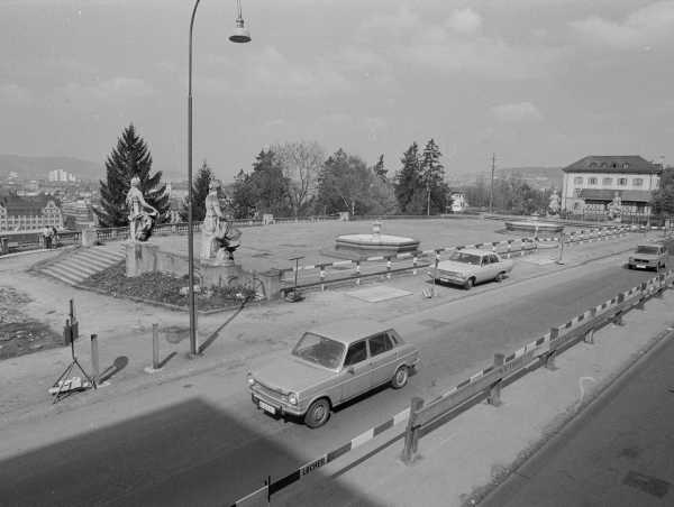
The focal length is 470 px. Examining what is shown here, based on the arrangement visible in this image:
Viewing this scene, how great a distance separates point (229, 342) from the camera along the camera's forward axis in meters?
13.0

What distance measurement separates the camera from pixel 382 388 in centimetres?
996

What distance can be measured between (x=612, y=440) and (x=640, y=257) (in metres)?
22.4

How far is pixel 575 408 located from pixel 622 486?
8.20 feet

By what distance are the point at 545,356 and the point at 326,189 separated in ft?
214

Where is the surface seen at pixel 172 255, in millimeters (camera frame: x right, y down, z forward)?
(-7101, 73, 20219)

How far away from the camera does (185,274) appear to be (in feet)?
64.2

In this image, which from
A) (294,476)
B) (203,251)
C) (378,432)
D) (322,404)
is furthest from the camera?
(203,251)

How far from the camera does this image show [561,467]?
7.25 m

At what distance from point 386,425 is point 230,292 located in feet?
37.0

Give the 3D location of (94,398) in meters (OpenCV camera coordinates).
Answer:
(-4.89, 2.94, 9.47)

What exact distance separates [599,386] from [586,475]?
3.97 m

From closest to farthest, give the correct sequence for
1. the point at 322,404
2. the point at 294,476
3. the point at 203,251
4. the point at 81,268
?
1. the point at 294,476
2. the point at 322,404
3. the point at 203,251
4. the point at 81,268

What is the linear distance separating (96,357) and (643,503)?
1015 cm

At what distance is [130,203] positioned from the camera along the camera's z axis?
2220 cm

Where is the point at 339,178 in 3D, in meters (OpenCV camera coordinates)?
(0.45, -11.92, 74.75)

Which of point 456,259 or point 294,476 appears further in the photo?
point 456,259

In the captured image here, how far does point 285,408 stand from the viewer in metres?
7.99

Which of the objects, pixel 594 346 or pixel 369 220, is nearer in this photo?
pixel 594 346

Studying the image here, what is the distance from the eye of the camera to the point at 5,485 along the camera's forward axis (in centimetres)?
661

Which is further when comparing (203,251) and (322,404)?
(203,251)

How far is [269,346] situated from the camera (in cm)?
1284

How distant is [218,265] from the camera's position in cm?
1784
